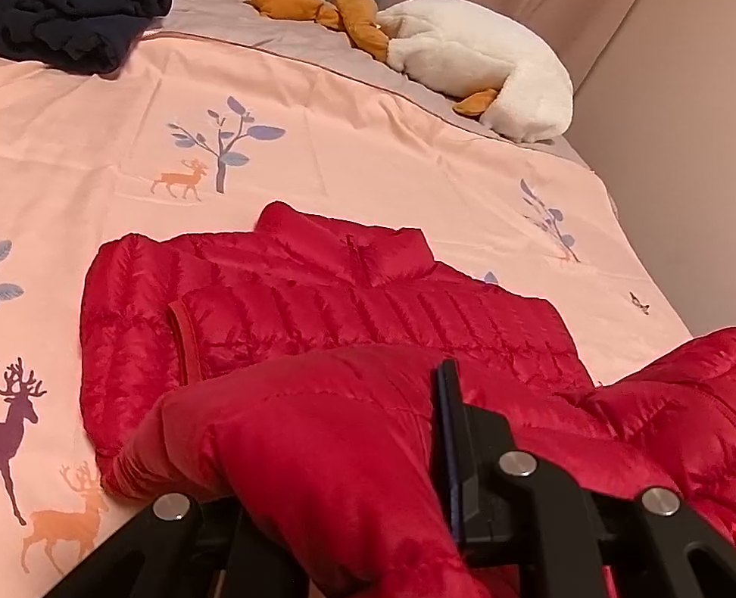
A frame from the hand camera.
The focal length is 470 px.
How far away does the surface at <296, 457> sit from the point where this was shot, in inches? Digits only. 3
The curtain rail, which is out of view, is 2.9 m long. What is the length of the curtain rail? The curtain rail is 2.9 m long.
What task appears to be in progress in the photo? Folding a red puffer jacket
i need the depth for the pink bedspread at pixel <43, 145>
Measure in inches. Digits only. 15
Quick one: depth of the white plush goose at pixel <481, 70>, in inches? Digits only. 33
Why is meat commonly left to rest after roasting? Resting helps the meat retain its juices when it is carved.
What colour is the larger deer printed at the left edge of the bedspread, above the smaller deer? The larger deer is dark purple.
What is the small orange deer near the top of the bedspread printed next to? A tree with bluish leaves
